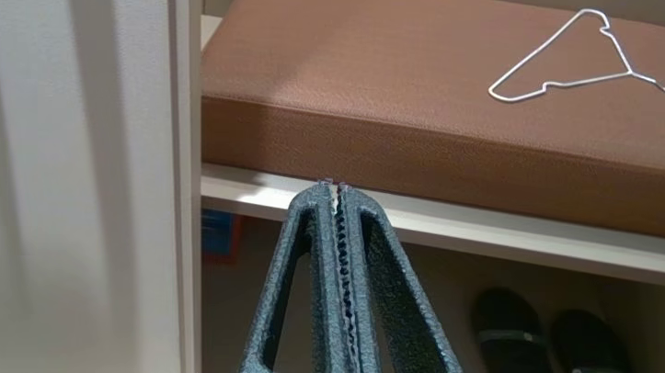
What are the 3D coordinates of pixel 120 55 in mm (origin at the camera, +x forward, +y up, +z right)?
(444, 99, -161)

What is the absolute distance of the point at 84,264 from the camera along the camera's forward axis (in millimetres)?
560

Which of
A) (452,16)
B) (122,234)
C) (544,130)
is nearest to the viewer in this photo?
(122,234)

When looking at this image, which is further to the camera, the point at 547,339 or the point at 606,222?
the point at 547,339

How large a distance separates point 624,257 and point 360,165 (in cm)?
29.4

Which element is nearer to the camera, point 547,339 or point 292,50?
point 292,50

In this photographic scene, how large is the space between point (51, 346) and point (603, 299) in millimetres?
882

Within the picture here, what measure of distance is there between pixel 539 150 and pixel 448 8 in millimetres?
367

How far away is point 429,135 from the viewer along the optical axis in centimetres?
63.1

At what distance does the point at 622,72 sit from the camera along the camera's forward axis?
796 mm

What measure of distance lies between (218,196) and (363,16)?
0.36 meters

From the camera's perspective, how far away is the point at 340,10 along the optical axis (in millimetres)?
859

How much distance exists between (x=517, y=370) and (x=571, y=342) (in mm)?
114

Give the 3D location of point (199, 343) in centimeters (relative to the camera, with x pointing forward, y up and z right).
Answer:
(64.7, -17.7, -15.1)

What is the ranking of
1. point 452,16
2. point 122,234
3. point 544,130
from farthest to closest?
1. point 452,16
2. point 544,130
3. point 122,234

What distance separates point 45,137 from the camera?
483 millimetres

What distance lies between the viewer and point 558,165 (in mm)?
640

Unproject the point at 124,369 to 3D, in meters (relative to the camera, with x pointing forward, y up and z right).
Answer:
(0.652, -0.212, -0.241)

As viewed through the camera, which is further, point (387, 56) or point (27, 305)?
point (387, 56)

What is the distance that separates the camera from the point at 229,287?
1.00 metres

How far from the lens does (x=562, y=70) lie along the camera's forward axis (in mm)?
779

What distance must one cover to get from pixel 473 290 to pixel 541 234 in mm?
422

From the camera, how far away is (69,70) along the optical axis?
449 millimetres
